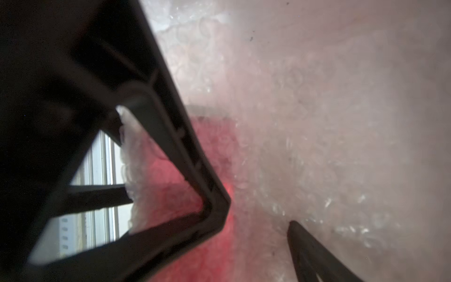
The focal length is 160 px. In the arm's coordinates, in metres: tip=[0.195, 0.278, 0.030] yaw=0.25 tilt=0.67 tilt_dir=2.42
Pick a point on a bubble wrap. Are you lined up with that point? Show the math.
Bubble wrap: at (317, 146)
Going straight down, the gripper lands at: (233, 216)
Error right in the picture: about 0.055 m
Error up in the picture: about 0.048 m
Picture right, in the arm's axes = (cos(yaw), sin(yaw)) = (cos(0.25), sin(0.25)) = (0.969, 0.247)
Picture up, in the arm's axes = (-sin(yaw), cos(yaw)) = (-0.247, 0.969)
Move = error right * picture right + error up * picture up = 0.055 * (0.969, 0.247) + 0.048 * (-0.247, 0.969) = (0.041, 0.060) m
Goal = tip + move = (0.195, 0.278) + (0.041, 0.060) = (0.236, 0.338) m
Length of the move = sqrt(0.041^2 + 0.060^2) = 0.073 m
Lined up (within 0.02 m)? 0.073 >= 0.02, so no
